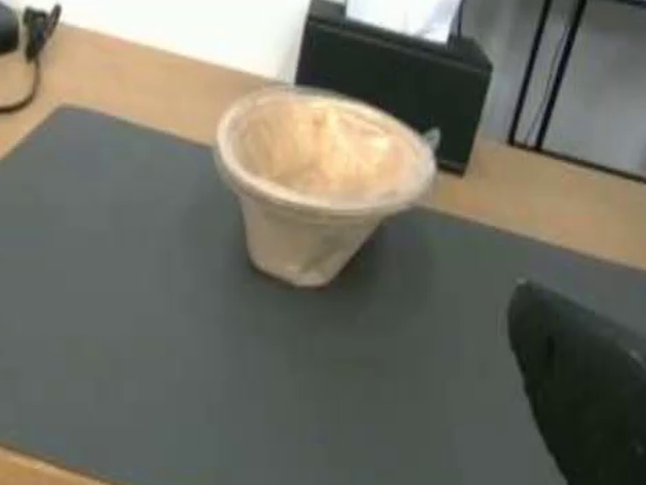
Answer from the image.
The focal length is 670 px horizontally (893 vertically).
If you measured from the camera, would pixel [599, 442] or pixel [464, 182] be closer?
pixel [599, 442]
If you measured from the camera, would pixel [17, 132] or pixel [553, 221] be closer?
pixel [17, 132]
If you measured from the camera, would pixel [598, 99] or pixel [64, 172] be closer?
pixel [64, 172]
